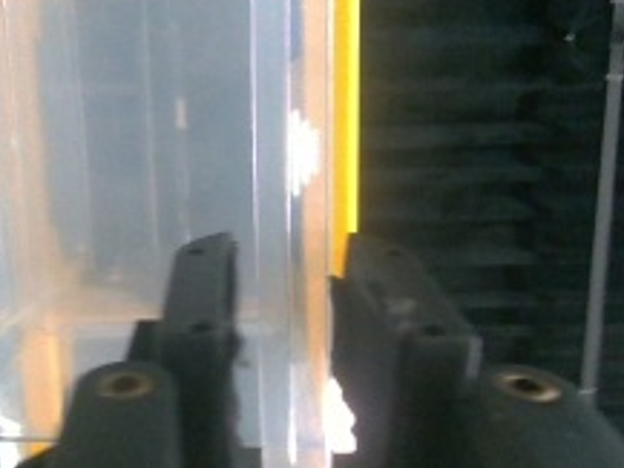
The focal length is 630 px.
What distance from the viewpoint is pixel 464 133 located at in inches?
86.28

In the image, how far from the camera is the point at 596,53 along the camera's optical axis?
2.271 metres

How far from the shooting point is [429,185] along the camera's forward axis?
2216mm

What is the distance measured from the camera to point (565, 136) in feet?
7.690

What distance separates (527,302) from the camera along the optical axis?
8.024 ft

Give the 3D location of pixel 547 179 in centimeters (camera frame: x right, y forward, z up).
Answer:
(82.3, 236.3, 19.2)

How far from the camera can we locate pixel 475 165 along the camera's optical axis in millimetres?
2226

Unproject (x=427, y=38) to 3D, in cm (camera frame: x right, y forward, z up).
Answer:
(35.8, 209.8, 62.7)

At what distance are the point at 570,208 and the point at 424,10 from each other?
35.50 inches

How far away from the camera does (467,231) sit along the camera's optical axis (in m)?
2.277

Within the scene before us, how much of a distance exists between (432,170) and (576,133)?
21.72 inches

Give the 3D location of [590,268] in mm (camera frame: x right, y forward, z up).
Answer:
(1012, 2457, -130)

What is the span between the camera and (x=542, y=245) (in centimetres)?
240.7

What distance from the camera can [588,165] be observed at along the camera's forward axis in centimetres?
237.9
